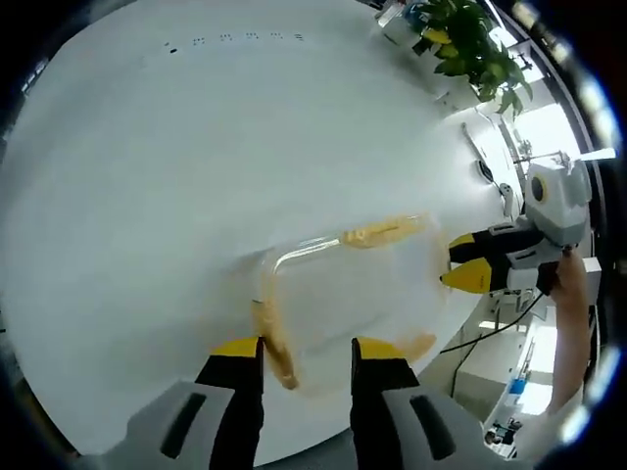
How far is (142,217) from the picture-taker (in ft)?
0.465

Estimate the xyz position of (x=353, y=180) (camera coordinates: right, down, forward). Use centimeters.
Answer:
(4.8, -7.1, 22.8)

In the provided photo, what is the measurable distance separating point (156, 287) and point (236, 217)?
3.91 inches

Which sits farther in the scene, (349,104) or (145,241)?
(349,104)

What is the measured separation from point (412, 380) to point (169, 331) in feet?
0.616

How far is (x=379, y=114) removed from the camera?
10.39 inches

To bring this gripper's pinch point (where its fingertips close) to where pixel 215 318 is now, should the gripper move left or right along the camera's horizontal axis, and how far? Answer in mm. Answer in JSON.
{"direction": "left", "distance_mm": 82}

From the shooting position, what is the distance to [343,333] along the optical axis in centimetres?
20.8

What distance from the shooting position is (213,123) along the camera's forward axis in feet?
0.564

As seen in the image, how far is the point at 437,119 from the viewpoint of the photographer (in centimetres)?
34.5

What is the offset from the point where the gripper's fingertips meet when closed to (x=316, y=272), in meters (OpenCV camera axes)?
(0.008, -0.021, 0.077)

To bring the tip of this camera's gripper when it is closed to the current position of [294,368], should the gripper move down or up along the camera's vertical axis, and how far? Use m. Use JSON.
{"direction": "down", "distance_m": 0.079}

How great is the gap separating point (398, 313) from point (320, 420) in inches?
6.83

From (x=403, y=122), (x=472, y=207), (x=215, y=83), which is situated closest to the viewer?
(x=215, y=83)

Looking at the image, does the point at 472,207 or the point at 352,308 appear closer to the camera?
the point at 352,308

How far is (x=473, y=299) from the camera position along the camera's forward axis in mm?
336

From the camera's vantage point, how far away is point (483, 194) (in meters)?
0.405

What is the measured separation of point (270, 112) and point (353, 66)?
21.3 cm

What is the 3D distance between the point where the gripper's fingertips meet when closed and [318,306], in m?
0.077

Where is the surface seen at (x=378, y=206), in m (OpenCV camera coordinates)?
(0.082, -0.044, 0.240)

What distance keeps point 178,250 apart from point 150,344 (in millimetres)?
97

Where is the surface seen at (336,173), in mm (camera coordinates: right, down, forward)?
(28, -76, 221)

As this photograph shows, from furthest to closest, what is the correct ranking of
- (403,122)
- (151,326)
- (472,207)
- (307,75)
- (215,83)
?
(472,207) > (403,122) > (307,75) > (215,83) > (151,326)

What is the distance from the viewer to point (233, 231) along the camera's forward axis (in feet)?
0.574

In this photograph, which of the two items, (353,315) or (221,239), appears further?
(353,315)

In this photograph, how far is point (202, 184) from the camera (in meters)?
0.166

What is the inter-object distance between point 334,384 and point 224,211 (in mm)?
221
